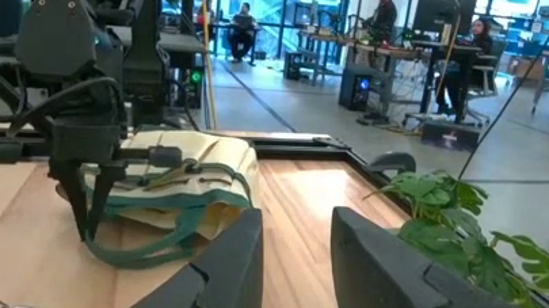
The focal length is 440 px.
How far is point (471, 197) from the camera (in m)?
0.36
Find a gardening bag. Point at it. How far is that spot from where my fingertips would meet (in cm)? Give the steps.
Where the fingertips would meet: pixel (299, 225), depth: about 10.9 cm
Gardening bag: pixel (187, 200), depth: about 42.0 cm
Forward = object depth - fingertip depth = 42.0 - 10.9 = 31.1 cm
Right of the fingertips: about -7.7 cm
Down from the fingertips: about 2.9 cm
Straight-line distance = sqrt(forward^2 + right^2 + down^2) = sqrt(31.1^2 + (-7.7)^2 + 2.9^2) = 32.2 cm
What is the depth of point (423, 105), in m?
4.85
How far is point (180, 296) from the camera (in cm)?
6.3
